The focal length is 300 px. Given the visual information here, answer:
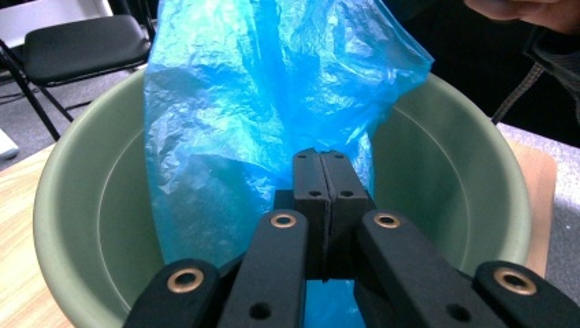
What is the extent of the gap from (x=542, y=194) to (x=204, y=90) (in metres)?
0.44

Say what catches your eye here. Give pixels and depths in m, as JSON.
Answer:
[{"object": "bag", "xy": [238, 103], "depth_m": 0.139}]

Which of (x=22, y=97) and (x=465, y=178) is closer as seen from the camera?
(x=465, y=178)

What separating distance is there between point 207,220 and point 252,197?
0.02 m

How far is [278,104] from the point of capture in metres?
0.14

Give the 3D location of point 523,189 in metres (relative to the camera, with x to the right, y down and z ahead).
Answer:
(0.100, 0.011, 0.126)

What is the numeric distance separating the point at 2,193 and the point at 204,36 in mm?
390

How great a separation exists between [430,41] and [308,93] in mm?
1257

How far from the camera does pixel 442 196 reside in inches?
7.06

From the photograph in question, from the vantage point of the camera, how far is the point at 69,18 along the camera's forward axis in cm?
152.9

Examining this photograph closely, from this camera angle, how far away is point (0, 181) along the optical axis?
0.38 m

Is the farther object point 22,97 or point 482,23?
point 22,97

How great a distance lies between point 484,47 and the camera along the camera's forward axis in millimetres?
1079

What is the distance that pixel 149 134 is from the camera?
13.0 centimetres

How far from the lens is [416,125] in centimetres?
20.2

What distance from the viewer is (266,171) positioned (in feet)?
0.40

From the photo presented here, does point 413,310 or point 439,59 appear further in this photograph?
point 439,59

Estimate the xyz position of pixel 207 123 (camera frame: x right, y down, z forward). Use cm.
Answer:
(-3.7, -1.8, 13.2)
